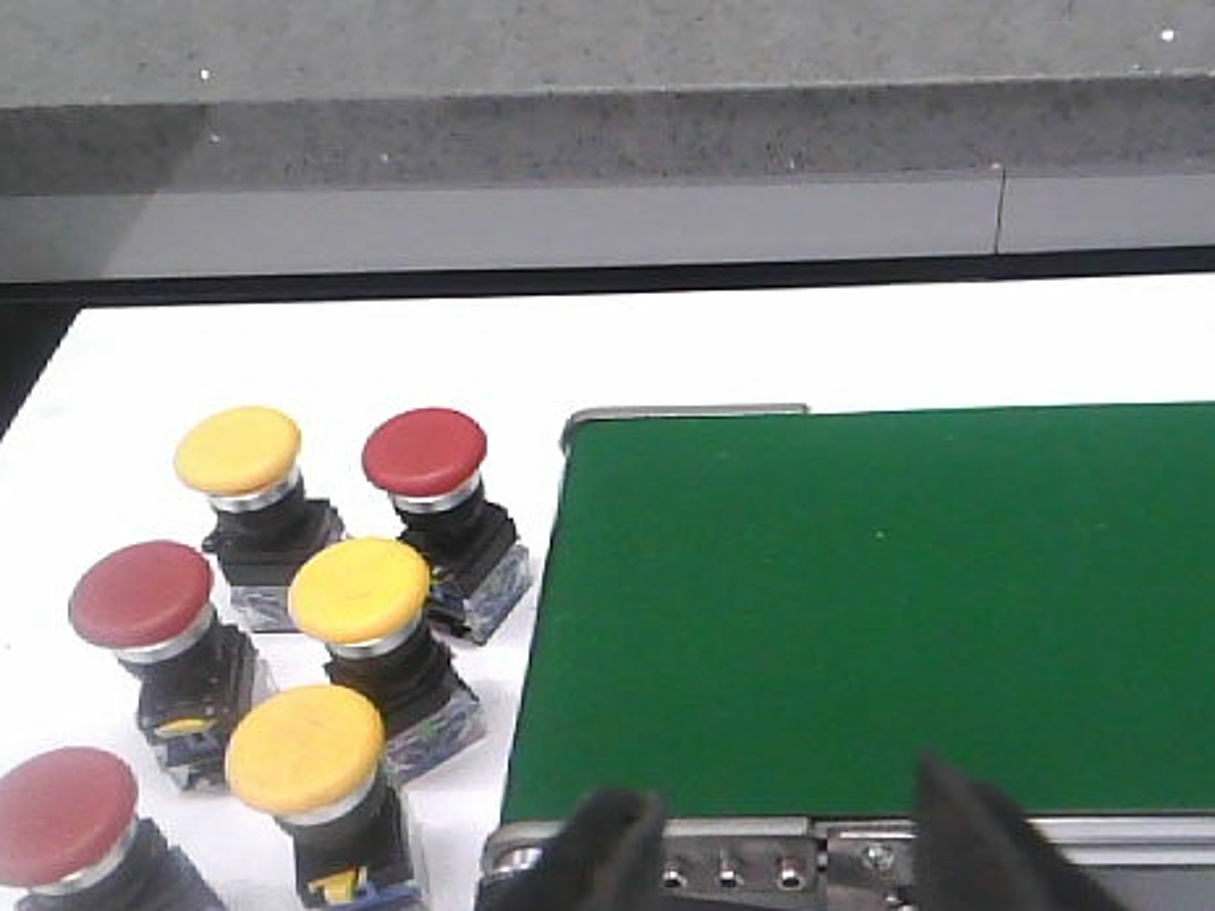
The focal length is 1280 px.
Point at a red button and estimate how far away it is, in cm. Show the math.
Pixel: (425, 454)
Endpoints: (362, 456), (485, 456)
Size in the image = 485 - 362 = 123 px
True size ≈ 3.7 cm
Distance = focal length × true size / size in the image = 1280 × 3.7 / 123 = 38.5 cm
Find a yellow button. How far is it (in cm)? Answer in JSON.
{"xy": [305, 750], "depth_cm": 32.2}
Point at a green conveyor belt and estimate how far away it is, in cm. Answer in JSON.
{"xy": [1048, 603], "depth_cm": 35.3}
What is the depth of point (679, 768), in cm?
32.0
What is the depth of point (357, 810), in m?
0.332
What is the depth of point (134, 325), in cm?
57.3
